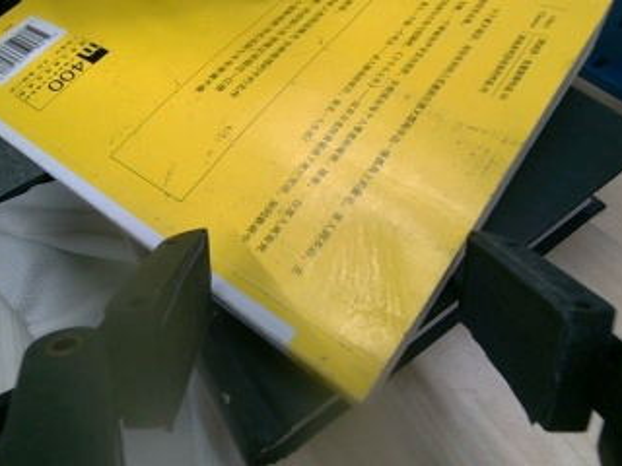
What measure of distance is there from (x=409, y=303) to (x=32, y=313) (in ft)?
0.69

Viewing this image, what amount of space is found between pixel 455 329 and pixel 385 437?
0.138 ft

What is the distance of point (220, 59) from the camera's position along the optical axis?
5.82 inches

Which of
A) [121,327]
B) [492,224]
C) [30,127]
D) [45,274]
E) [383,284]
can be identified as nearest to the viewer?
[121,327]

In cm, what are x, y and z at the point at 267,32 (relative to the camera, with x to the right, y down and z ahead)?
(-1.6, -7.2, 15.1)

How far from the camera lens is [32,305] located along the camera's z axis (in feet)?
0.71

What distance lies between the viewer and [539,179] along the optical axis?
4.89 inches

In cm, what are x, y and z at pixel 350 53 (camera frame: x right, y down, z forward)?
(1.3, -6.0, 14.1)

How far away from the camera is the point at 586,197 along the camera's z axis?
0.393ft

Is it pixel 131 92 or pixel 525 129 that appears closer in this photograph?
pixel 525 129

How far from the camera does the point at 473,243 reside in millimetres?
87

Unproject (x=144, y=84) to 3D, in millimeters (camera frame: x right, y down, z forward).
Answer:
(-59, -53, 148)

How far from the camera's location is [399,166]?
0.10 meters

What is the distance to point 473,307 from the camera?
8.9 centimetres

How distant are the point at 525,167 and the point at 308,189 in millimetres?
69

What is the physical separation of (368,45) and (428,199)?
7.0cm

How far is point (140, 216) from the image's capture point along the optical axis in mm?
108

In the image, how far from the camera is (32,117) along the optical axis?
149mm

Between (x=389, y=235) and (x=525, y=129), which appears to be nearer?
(x=389, y=235)

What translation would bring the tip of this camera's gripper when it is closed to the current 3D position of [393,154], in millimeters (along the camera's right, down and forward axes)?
(17, -27, 1)

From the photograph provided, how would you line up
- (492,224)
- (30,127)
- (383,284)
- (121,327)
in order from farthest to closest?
(30,127)
(492,224)
(383,284)
(121,327)

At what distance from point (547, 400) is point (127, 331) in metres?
0.07

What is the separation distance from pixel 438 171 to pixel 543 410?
5.4cm

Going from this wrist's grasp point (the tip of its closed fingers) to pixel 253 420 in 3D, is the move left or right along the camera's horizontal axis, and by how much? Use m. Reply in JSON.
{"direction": "left", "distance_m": 0.019}

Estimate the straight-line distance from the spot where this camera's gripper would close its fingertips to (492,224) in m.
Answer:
0.04

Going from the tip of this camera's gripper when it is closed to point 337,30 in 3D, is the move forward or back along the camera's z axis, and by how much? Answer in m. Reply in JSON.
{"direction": "forward", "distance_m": 0.034}
